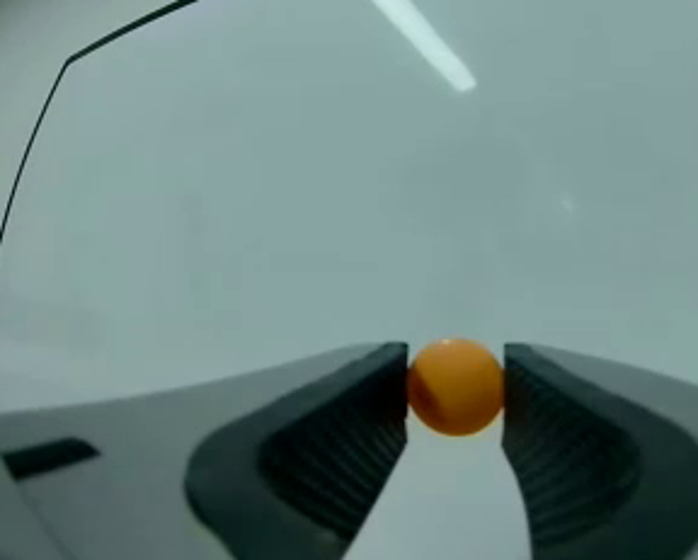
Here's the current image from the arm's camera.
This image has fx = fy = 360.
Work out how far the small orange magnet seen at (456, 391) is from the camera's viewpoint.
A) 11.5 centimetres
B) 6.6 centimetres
A
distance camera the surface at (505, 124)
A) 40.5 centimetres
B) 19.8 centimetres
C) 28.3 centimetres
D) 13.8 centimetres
B
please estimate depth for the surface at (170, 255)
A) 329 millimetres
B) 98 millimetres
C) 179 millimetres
A
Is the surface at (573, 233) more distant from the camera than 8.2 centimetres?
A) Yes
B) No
A
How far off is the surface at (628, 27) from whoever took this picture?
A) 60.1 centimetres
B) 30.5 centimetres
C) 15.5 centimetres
C
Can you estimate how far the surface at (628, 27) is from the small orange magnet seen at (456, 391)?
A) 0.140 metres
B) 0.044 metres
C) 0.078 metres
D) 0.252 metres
D
